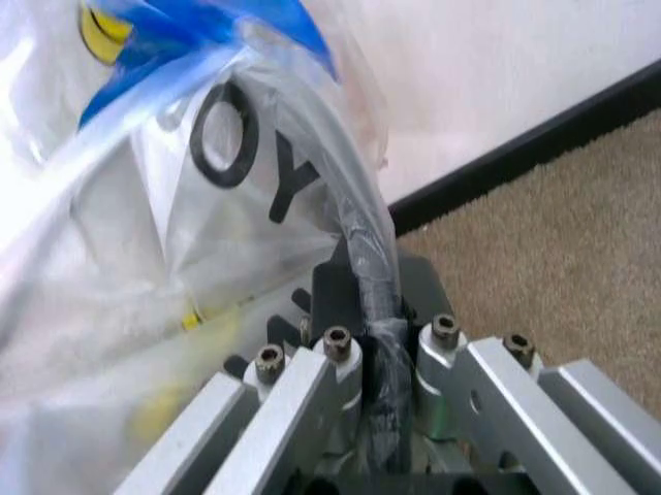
camera range to the spot at (580,108) (centimeters): 38.4
the spot at (409,203) camera distance (centimeters): 45.5
true distance the spot at (20,112) to the spot at (409,203) (centimeters): 40.4
the spot at (20,112) z-depth (centimeters): 26.3
the spot at (410,149)–the spot at (580,108) distance (centimeters): 19.6
